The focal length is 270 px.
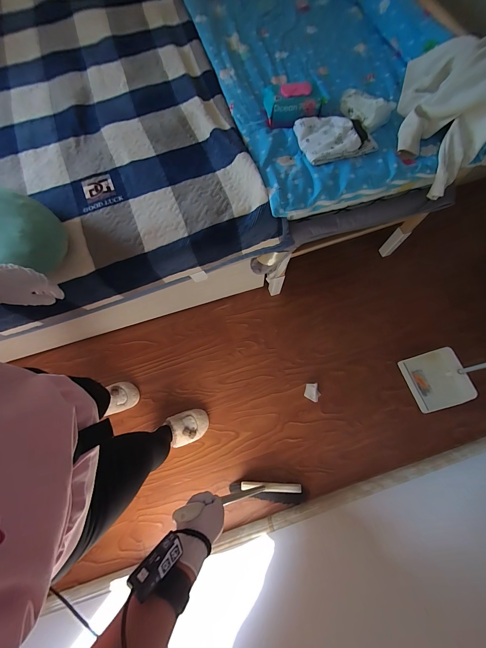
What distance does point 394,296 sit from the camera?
1.376 m

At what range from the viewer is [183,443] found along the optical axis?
3.750 ft

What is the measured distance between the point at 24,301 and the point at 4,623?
45.4 centimetres

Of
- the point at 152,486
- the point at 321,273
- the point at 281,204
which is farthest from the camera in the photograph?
the point at 321,273

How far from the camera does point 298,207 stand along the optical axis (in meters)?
0.785

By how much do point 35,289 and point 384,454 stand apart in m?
1.358

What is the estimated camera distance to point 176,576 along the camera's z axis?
0.362 metres

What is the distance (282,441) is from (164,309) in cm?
83.3

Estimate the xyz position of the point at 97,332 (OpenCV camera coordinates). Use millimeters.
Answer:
(-719, 43, 1315)

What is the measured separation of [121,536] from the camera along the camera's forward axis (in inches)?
42.08

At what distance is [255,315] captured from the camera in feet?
4.500

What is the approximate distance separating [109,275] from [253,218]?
0.472 metres

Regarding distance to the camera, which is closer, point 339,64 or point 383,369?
point 339,64

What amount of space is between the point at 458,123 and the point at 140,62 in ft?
3.645

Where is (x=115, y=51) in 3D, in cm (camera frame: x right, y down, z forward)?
(-46.4, -99.4, 97.3)

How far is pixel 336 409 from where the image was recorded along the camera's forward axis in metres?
1.205

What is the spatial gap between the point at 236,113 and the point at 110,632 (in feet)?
4.055

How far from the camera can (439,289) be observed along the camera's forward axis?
1391mm

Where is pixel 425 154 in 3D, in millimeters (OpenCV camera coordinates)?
(570, -529, 835)

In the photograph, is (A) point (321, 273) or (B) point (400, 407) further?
(A) point (321, 273)

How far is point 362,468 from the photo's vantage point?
1.144m

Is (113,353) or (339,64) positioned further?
(113,353)

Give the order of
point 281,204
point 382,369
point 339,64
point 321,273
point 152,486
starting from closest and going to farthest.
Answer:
point 281,204 < point 339,64 < point 152,486 < point 382,369 < point 321,273
